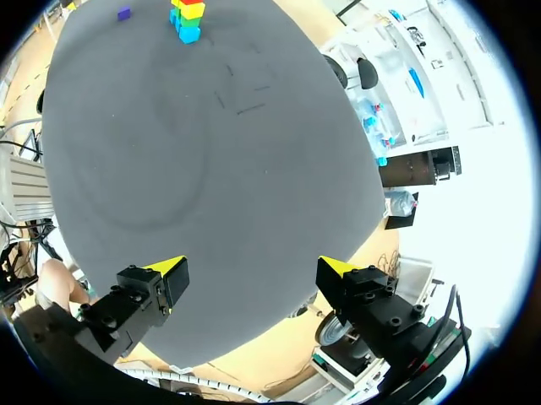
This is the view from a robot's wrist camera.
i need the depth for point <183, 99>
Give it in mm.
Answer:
233 millimeters
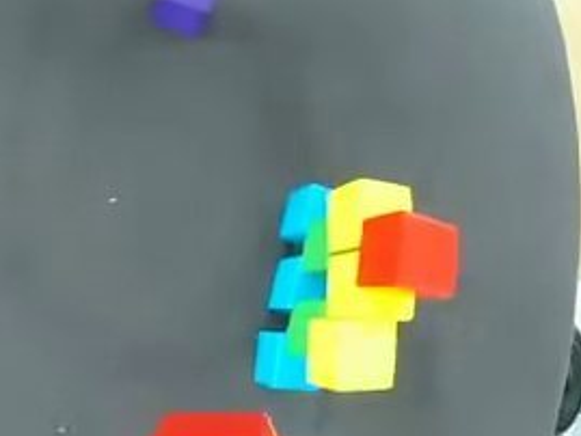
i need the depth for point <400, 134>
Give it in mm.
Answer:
328 millimeters
